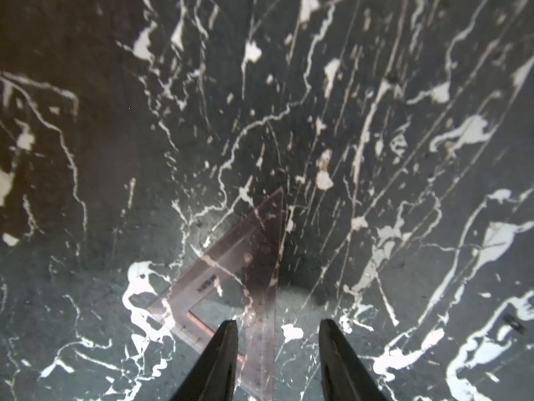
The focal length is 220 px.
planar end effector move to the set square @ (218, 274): left: 2.9 cm / up: 1.3 cm
